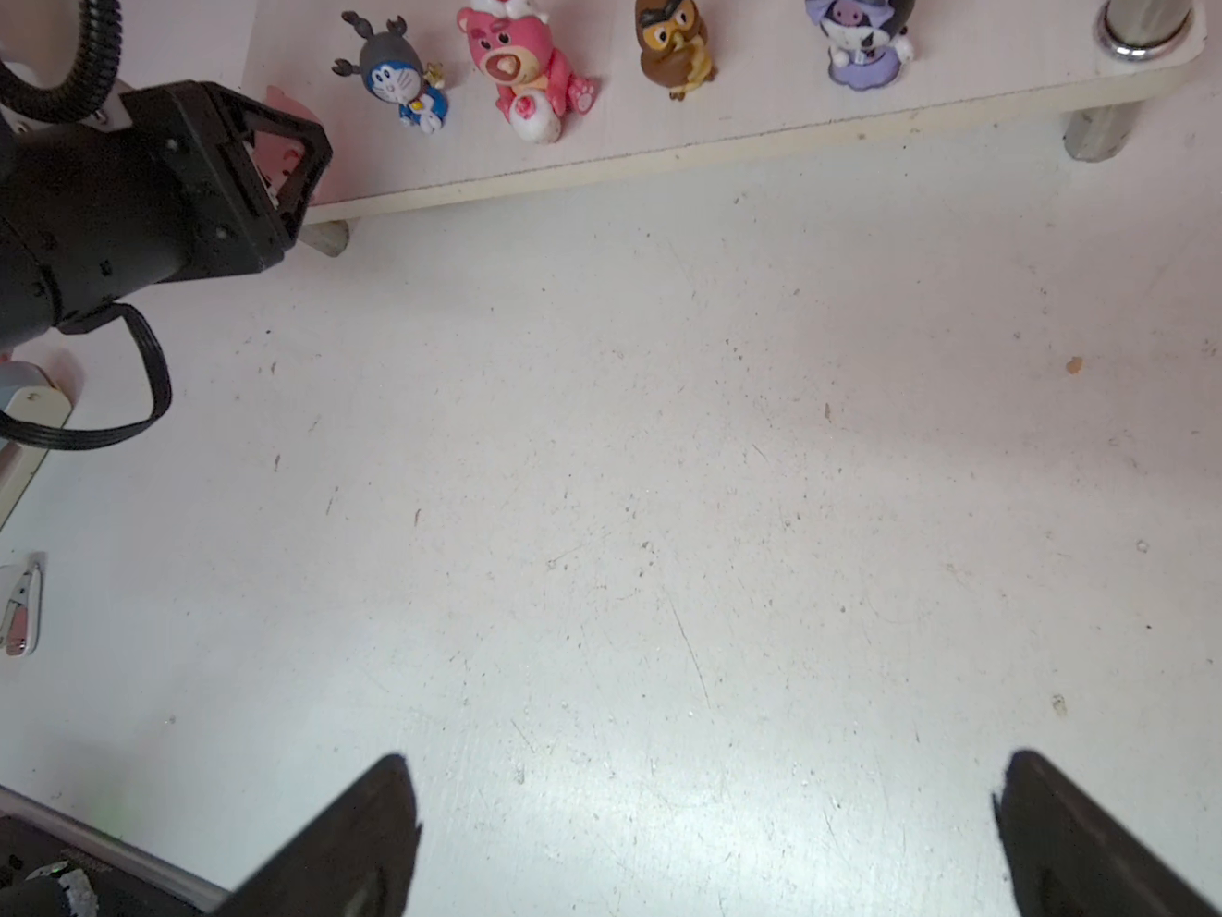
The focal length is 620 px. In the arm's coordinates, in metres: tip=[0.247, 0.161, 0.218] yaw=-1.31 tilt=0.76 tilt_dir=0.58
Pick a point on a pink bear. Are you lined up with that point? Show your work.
Pink bear: pixel (515, 52)
Going straight down, the gripper lands at: (833, 664)
Offset right in the image ≈ -0.119 m
Offset up in the image ≈ 0.245 m
Image right, in the arm's axes = (cos(yaw), sin(yaw)) = (cos(-1.31), sin(-1.31)) = (0.258, -0.966)
Image up, in the arm's axes = (-sin(yaw), cos(yaw)) = (0.966, 0.258)
Move = offset right · image right + offset up · image up = -0.119 · (0.258, -0.966) + 0.245 · (0.966, 0.258) = (0.206, 0.178) m
Target = tip + move = (0.247, 0.161) + (0.206, 0.178) = (0.453, 0.339) m
Distance to move = √(0.206² + 0.178²) = 0.272 m
Lined up (within 0.02 m)? 0.272 ≥ 0.02, so no
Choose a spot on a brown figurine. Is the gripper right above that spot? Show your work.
Brown figurine: pixel (669, 21)
Going straight down, the gripper lands at: (833, 664)
Offset right in the image ≈ -0.048 m
Offset up in the image ≈ 0.244 m
Image right, in the arm's axes = (cos(yaw), sin(yaw)) = (cos(-1.31), sin(-1.31)) = (0.258, -0.966)
Image up, in the arm's axes = (-sin(yaw), cos(yaw)) = (0.966, 0.258)
Move = offset right · image right + offset up · image up = -0.048 · (0.258, -0.966) + 0.244 · (0.966, 0.258) = (0.223, 0.109) m
Target = tip + move = (0.247, 0.161) + (0.223, 0.109) = (0.470, 0.270) m
Distance to move = √(0.223² + 0.109²) = 0.248 m
Lined up (within 0.02 m)? 0.248 ≥ 0.02, so no
